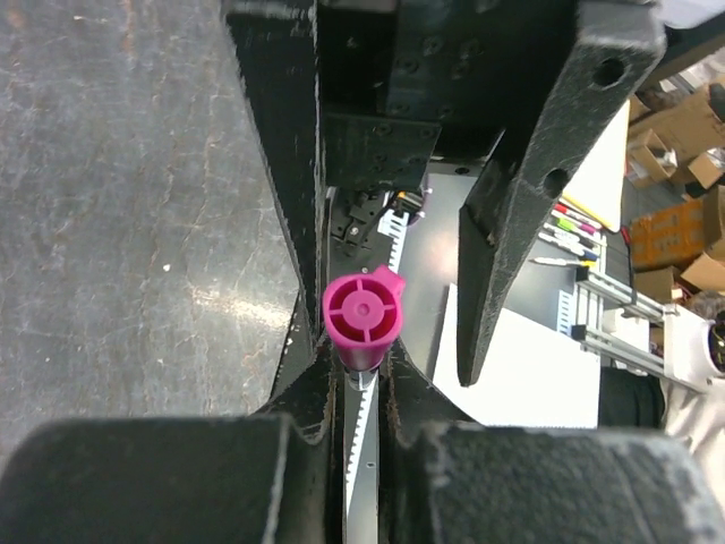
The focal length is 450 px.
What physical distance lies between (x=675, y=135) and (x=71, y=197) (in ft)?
9.725

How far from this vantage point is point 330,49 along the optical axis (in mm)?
131

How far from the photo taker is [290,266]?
21.67 inches

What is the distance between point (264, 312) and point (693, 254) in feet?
7.729

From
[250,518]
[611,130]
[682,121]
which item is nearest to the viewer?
[250,518]

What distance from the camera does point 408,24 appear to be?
110 millimetres

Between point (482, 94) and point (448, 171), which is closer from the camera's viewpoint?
point (482, 94)

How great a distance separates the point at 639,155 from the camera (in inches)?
97.30

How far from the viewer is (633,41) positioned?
0.097 meters

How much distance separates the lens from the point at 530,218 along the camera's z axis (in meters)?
0.134

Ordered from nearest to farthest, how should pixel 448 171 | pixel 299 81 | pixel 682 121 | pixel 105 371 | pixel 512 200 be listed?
1. pixel 299 81
2. pixel 512 200
3. pixel 448 171
4. pixel 105 371
5. pixel 682 121

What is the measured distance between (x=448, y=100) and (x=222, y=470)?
0.419 ft

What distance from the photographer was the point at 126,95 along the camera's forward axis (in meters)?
0.488

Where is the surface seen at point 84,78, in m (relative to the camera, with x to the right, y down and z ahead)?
(-0.305, -0.208, 0.470)

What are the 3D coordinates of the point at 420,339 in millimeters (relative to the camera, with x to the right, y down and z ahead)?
(72, 93, 627)

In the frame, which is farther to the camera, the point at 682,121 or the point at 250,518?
the point at 682,121

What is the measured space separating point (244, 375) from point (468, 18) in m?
0.460

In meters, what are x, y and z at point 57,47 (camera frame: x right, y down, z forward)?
(-0.329, -0.238, 0.463)

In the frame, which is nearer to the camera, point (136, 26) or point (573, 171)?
point (573, 171)

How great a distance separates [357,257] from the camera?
597mm

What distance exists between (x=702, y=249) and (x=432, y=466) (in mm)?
2624

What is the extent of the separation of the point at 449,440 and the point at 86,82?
0.578 meters

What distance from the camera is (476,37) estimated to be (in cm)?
11.3
